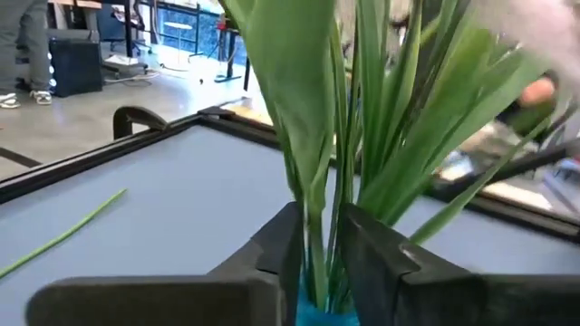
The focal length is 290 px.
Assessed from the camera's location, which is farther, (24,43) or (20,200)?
(24,43)

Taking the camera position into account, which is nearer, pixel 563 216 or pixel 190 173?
pixel 190 173

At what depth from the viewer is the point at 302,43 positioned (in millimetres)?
80

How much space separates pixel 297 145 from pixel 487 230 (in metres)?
0.47

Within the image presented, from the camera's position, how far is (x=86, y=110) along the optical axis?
2.51 meters

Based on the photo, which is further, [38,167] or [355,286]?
[38,167]

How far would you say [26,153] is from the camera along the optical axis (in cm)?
180.0

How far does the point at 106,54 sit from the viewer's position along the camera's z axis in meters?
3.51

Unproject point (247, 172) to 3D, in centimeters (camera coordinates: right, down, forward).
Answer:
(-7.2, 1.1, 46.6)

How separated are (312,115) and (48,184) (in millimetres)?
403

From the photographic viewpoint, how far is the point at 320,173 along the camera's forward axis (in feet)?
0.33

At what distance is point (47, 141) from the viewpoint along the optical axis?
1972 mm

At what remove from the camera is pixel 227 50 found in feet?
13.97

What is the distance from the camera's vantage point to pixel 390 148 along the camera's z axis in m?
0.10

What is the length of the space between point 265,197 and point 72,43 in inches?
123.24

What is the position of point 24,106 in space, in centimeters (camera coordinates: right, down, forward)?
(-219.7, -48.7, 237.8)

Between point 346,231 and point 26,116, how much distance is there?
300.0cm

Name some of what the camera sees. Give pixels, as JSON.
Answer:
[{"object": "green stem", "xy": [316, 258]}]
